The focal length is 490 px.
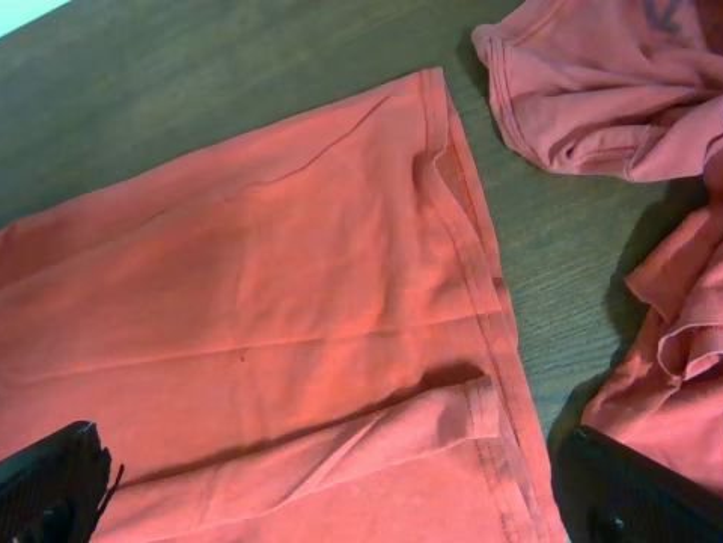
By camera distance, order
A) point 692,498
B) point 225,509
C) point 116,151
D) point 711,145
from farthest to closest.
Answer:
point 116,151 → point 225,509 → point 711,145 → point 692,498

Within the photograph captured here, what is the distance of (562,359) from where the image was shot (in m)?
0.288

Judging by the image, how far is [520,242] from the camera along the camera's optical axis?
303 mm

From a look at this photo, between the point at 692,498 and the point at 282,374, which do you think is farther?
the point at 282,374

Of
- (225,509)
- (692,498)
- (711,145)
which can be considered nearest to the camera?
(692,498)

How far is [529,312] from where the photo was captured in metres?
0.294

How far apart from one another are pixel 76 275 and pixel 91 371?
0.225ft

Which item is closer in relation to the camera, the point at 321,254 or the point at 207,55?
the point at 321,254

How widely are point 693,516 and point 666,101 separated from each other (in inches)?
10.97

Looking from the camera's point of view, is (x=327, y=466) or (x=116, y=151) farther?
(x=116, y=151)

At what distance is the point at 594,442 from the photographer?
0.086 meters

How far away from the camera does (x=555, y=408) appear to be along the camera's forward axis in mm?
283

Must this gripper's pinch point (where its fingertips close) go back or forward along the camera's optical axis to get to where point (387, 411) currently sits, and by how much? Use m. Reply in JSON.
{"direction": "forward", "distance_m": 0.193}

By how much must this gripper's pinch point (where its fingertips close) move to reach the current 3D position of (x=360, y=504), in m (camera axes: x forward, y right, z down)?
(0.184, 0.006, 0.098)

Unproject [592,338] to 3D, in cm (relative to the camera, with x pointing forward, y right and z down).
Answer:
(28.8, 13.2, 3.8)

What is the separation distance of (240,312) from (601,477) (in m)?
0.256

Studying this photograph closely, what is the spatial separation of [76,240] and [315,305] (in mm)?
182

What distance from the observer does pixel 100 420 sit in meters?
0.307

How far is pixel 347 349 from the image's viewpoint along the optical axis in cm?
29.9

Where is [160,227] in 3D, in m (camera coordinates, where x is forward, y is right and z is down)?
(0.328, -0.139, -0.031)

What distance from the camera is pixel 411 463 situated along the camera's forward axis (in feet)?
0.927

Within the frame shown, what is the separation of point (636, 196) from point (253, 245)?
0.237 m

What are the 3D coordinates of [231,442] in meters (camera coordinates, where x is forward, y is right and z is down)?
(0.296, -0.080, 0.105)

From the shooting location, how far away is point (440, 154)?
31.7 cm

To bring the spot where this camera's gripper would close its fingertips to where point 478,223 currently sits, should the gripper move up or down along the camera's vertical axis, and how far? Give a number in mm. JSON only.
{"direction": "up", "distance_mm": 64}

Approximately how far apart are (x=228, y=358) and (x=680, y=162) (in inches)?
10.93

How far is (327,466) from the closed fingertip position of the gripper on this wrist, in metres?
0.203
